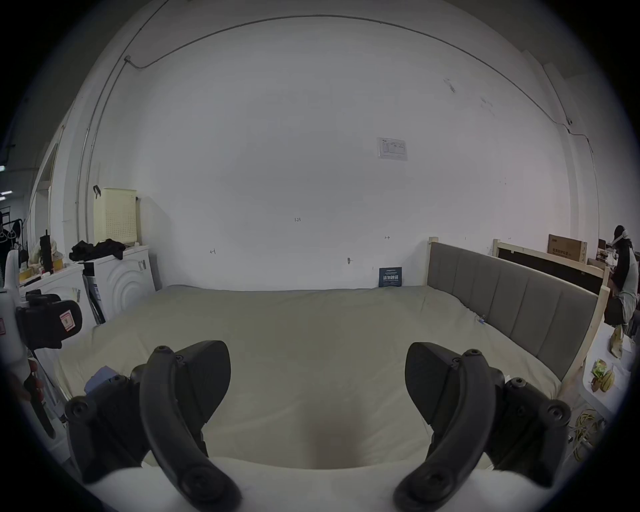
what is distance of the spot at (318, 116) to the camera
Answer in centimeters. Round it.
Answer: 108
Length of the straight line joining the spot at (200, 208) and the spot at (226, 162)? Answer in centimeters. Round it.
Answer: 38
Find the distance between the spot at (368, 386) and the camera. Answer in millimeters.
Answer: 447
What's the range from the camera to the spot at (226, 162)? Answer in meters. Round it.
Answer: 1.13
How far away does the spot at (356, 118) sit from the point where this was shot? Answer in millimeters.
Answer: 1090
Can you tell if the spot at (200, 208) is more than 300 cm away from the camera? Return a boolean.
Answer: false
